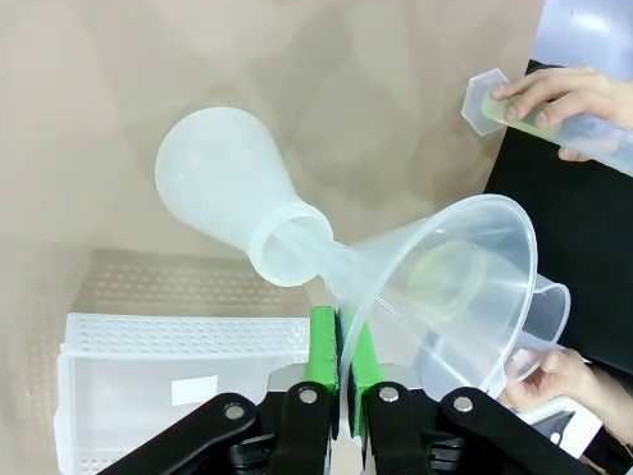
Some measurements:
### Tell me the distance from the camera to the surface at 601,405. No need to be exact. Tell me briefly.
It's roughly 45cm from the lens.

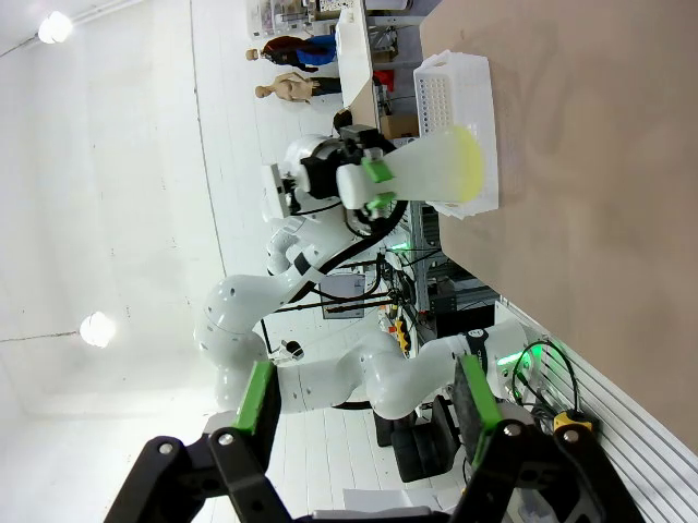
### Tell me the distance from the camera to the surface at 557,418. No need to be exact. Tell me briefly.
It's roughly 63cm from the lens.

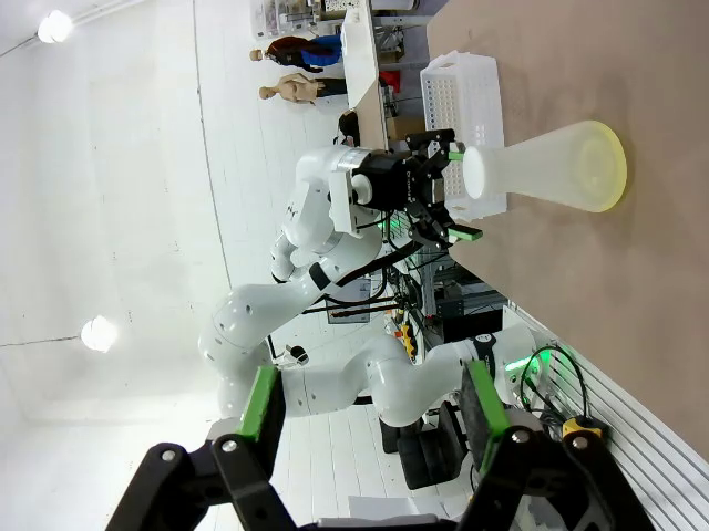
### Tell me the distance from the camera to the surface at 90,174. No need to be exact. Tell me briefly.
It's roughly 354cm from the lens.

